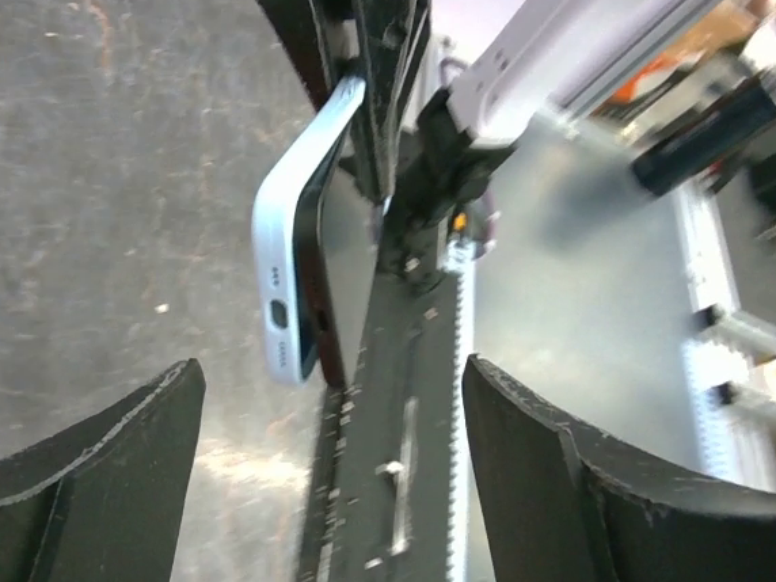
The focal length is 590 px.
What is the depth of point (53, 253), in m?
0.46
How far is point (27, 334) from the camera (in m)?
0.43
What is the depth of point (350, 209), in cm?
21.6
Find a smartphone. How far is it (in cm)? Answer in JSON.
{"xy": [303, 171], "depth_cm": 16.7}
